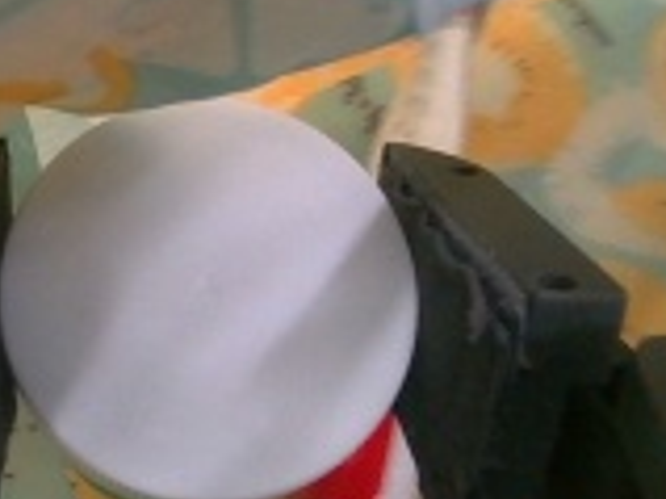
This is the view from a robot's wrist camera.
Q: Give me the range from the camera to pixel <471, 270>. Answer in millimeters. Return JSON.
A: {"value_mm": 83}
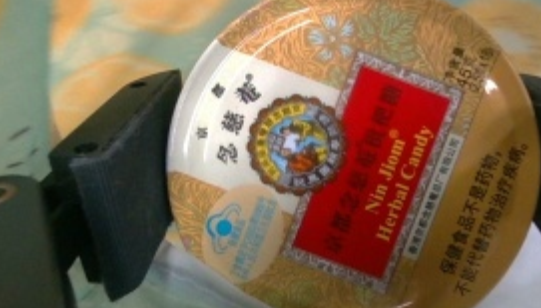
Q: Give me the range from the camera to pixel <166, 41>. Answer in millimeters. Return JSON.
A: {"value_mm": 175}
